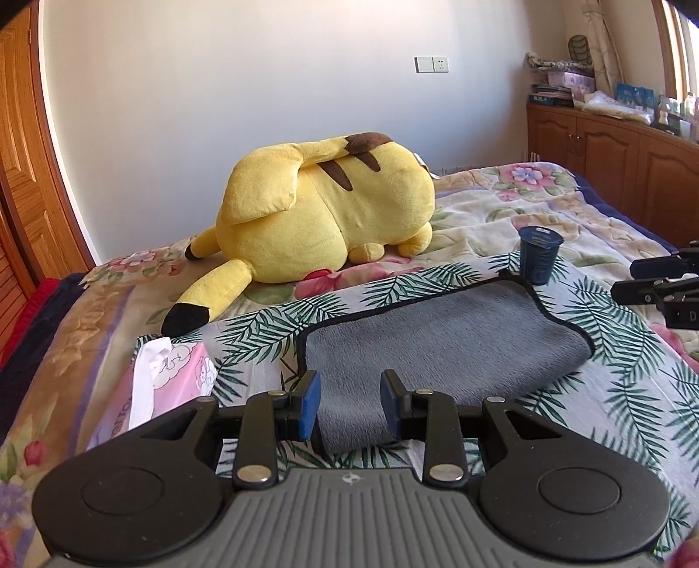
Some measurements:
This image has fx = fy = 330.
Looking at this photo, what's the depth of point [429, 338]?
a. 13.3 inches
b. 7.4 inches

a.

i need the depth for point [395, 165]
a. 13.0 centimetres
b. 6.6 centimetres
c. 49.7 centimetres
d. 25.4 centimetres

c.

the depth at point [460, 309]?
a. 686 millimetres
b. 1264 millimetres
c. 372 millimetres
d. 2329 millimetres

c.

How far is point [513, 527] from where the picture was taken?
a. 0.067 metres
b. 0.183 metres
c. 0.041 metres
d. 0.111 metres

c.

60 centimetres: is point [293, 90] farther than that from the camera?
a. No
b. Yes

b.

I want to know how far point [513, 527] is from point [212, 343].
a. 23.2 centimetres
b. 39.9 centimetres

b.

